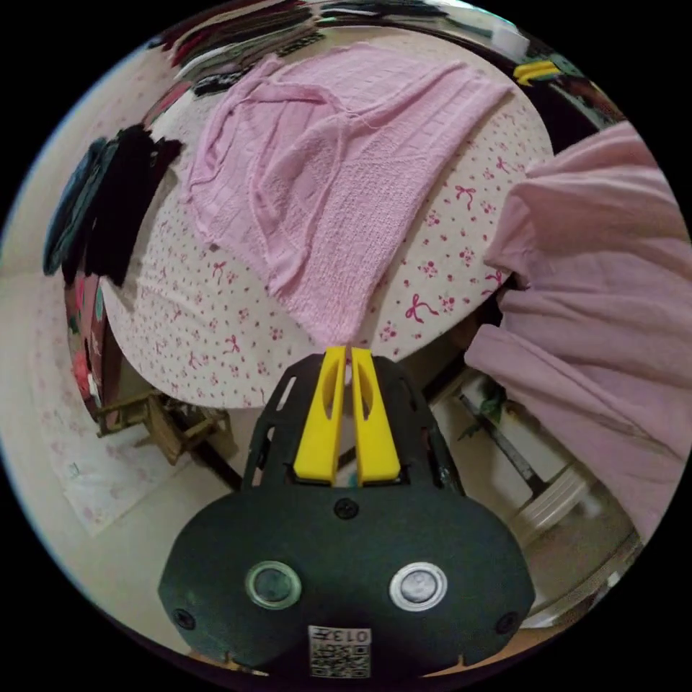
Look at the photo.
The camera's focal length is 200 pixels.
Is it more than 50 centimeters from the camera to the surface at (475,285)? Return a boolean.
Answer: False
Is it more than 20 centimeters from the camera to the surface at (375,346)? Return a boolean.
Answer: True
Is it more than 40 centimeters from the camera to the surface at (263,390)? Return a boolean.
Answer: False
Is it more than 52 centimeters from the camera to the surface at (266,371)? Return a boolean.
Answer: False
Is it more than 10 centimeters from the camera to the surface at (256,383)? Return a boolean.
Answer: True
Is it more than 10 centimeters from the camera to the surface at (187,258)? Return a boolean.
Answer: True
